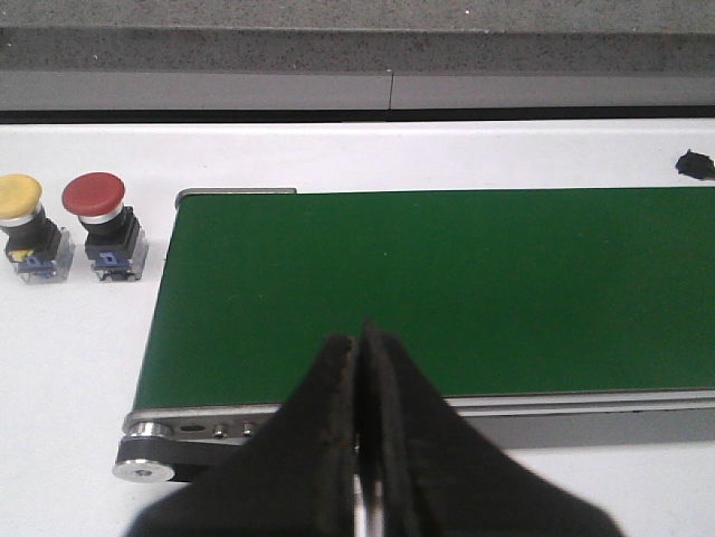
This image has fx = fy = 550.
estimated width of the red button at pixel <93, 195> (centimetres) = 3.7
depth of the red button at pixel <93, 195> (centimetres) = 35.3
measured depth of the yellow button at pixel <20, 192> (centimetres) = 35.2
